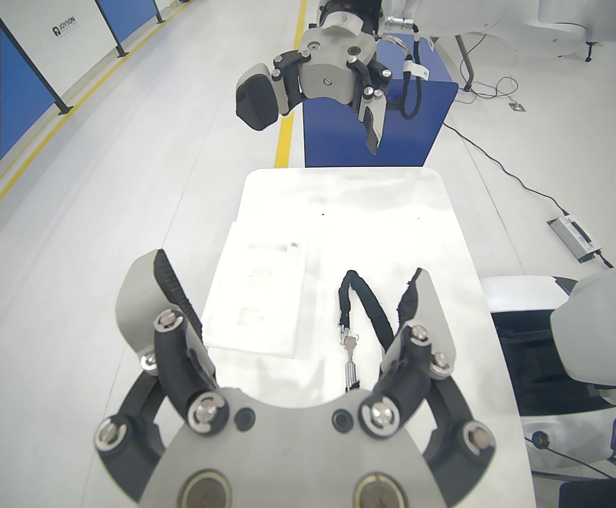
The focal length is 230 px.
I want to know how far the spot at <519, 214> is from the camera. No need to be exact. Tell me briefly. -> Roughly 4 feet.
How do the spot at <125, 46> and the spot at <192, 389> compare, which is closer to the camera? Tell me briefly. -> I'd say the spot at <192, 389>.
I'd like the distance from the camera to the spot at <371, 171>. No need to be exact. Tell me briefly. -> I'd estimate 2 feet.
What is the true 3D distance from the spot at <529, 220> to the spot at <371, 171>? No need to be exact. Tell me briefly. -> About 4 feet.
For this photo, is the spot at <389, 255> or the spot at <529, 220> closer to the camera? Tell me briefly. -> The spot at <389, 255> is in front.
